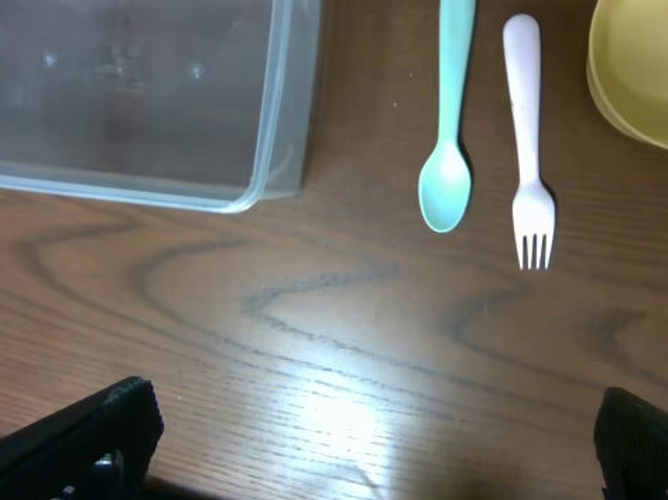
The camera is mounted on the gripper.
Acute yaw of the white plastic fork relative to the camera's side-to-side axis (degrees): 85
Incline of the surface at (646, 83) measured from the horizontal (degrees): 3
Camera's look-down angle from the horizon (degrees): 75
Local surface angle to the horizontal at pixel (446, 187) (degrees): 1
